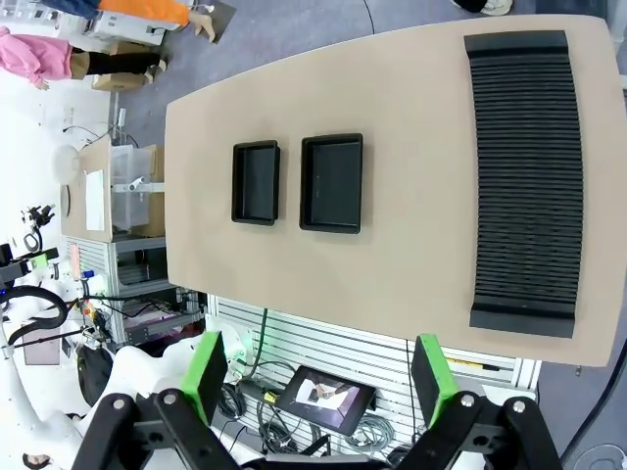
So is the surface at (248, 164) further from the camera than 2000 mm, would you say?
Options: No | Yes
No
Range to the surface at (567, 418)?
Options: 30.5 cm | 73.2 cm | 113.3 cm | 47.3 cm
113.3 cm
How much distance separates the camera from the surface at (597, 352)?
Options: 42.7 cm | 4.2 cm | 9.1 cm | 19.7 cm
42.7 cm
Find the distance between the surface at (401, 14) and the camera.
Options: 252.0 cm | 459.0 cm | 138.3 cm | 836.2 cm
138.3 cm
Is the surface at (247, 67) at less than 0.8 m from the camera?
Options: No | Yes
No
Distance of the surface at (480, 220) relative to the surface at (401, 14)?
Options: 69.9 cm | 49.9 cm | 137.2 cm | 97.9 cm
137.2 cm
